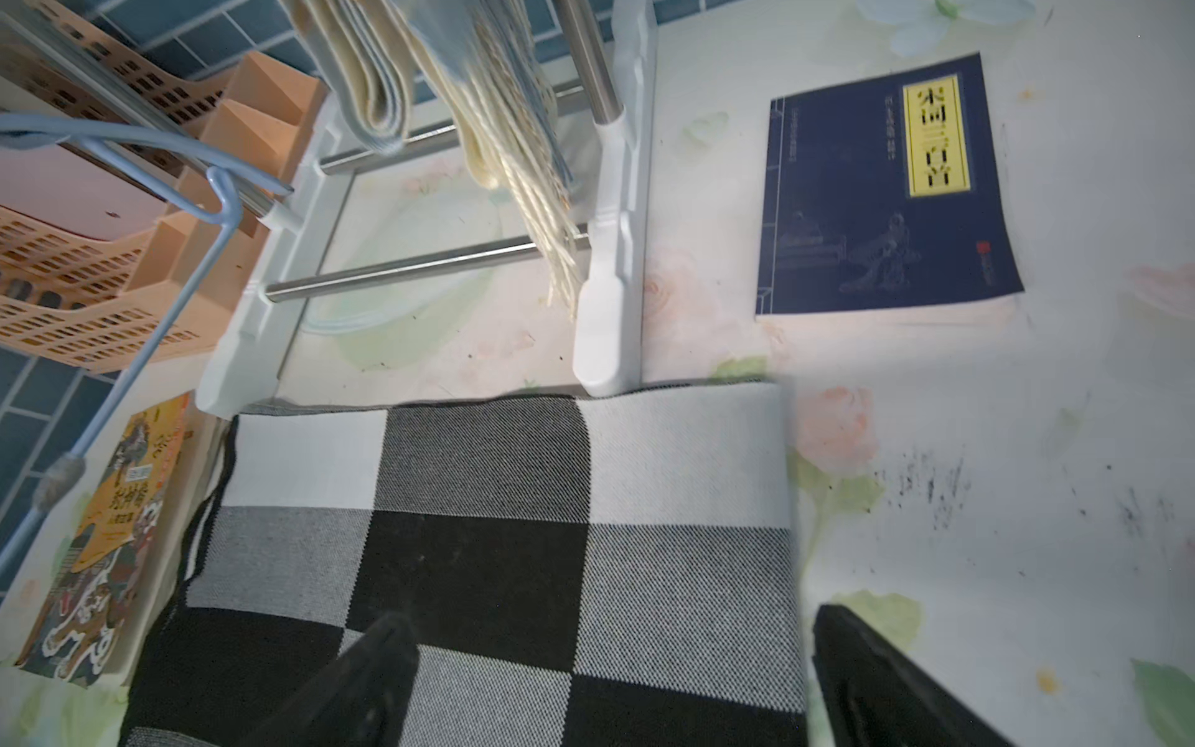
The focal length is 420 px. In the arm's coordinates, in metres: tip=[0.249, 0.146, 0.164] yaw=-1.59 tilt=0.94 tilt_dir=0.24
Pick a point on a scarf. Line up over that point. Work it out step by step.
Scarf: pixel (516, 516)
Spot straight below the gripper: (700, 609)
Error right in the image ≈ -0.113 m
Error up in the image ≈ 0.050 m
Image right, in the arm's axes = (cos(yaw), sin(yaw)) = (cos(-1.59), sin(-1.59)) = (-0.019, -1.000)
Image up, in the arm's axes = (-sin(yaw), cos(yaw)) = (1.000, -0.019)
Move = error right · image right + error up · image up = -0.113 · (-0.019, -1.000) + 0.050 · (1.000, -0.019) = (0.052, 0.112) m
Target = tip + move = (0.249, 0.146) + (0.052, 0.112) = (0.301, 0.258) m
Length of the move = √(0.052² + 0.112²) = 0.123 m
Already lined up (within 0.02 m)? 0.123 ≥ 0.02, so no
